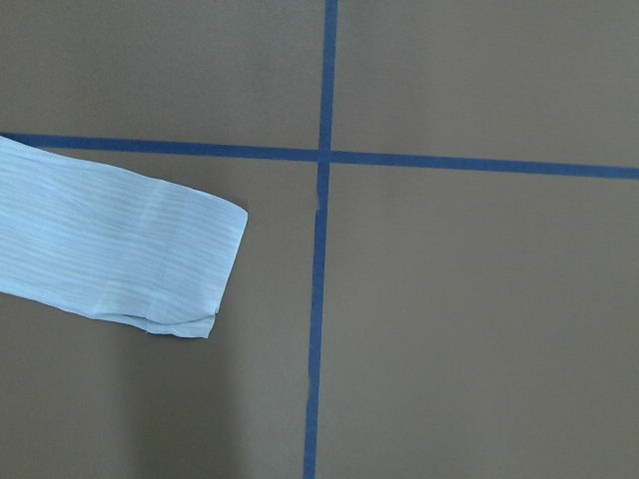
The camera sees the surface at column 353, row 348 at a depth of 39 cm.
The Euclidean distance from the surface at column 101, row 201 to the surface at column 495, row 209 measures 32 cm.
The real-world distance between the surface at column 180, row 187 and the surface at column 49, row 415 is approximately 21 cm.
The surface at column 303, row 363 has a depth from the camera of 38 cm.
